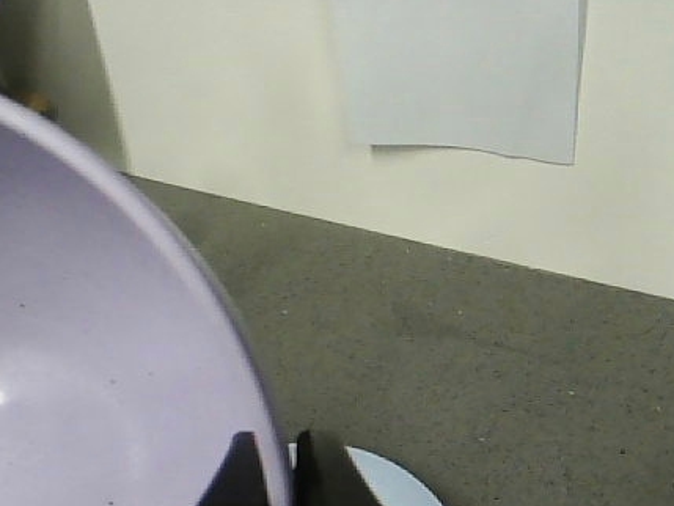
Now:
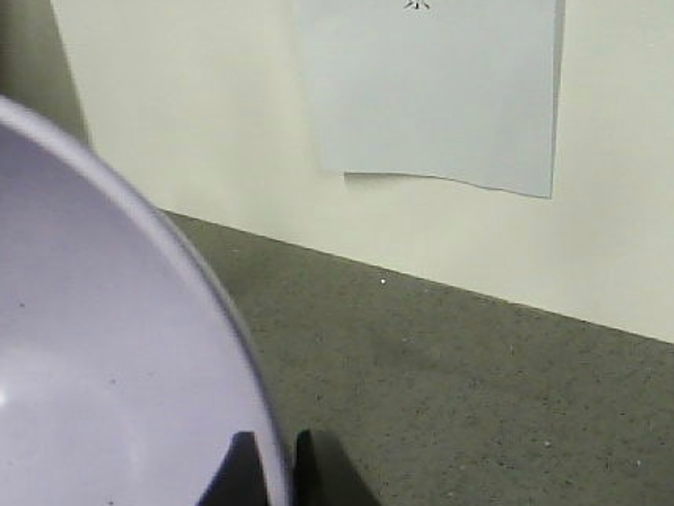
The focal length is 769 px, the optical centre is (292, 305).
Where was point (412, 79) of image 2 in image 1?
[440, 52]
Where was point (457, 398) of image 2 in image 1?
[484, 354]
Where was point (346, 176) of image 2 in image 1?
[372, 149]
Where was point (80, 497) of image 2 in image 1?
moved
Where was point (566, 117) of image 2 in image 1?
[588, 85]
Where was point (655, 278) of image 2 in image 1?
[672, 240]
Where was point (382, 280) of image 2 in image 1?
[407, 250]
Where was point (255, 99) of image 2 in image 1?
[284, 77]
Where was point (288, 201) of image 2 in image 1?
[314, 177]
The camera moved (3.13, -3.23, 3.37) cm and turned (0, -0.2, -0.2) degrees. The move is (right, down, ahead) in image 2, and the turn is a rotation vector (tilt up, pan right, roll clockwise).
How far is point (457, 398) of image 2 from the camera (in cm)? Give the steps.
In image 1: (484, 354)
Lens distortion: small
Without the rotation = (484, 354) rotated by (0, 0.2, 0.2) degrees = (487, 355)
Shift in y = 355 - 398 = -43 px
Pixels from centre = 355 - 305 = 50 px
Depth = (focal length * move down - pixels from centre * move ahead) / shift = (769 * (-3.23) - 50 * 3.37) / (-43) = (-2483.87 - 168.5) / (-43) = -2652.37 / (-43) = 61.7 cm
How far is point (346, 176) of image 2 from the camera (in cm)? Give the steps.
In image 1: (372, 149)
Lens distortion: small
Without the rotation = (372, 149) rotated by (0, 0.2, 0.2) degrees = (375, 149)
Shift in x = 375 - 346 = 29 px
Pixels from centre = 375 - 292 = 83 px
Depth = (focal length * move right - pixels from centre * move ahead) / shift = (769 * 3.13 - 83 * 3.37) / 29 = (2406.97 - 279.71) / 29 = 2127.26 / 29 = 73.4 cm
